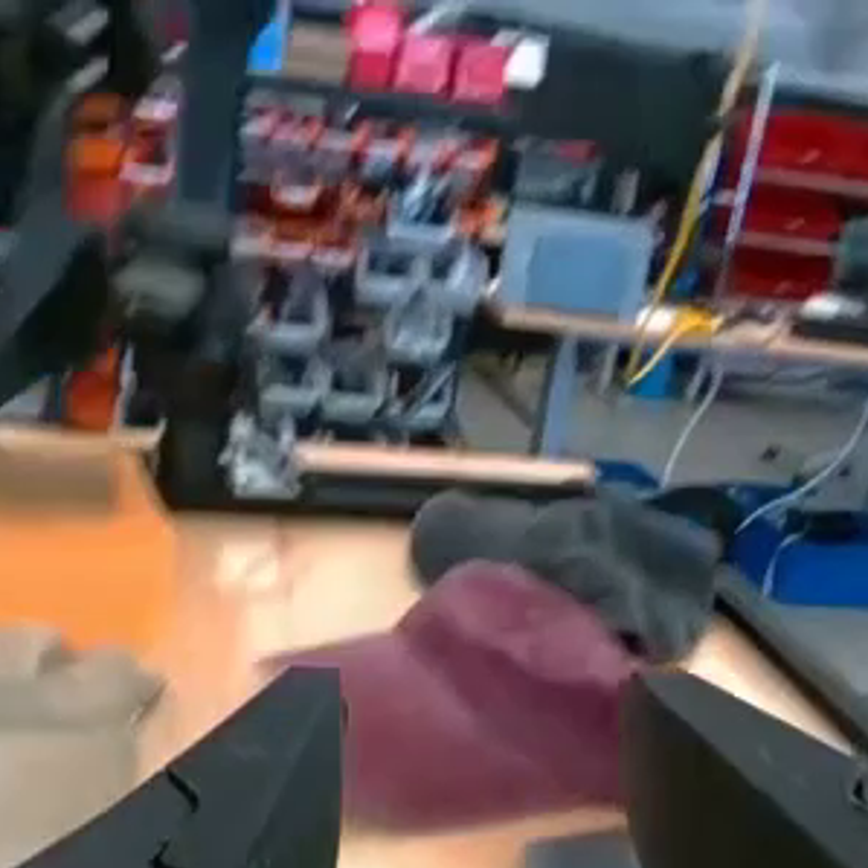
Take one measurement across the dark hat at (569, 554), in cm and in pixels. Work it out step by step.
Physical span ≈ 20.1 cm
Opposite edges: (426, 505), (708, 603)
Span in pixels = √((708 − 426)² + (603 − 505)²) = 299 px
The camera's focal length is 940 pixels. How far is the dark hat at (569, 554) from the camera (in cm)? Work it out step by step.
Distance = focal length × physical span / span in pixels = 940 × 20.1 / 299 = 63.2 cm
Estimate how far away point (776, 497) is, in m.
2.97
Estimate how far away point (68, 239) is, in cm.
28.7
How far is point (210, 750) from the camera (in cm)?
7.9
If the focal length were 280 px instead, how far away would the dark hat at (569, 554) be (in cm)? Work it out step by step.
Distance = focal length × physical span / span in pixels = 280 × 20.1 / 299 = 18.8 cm
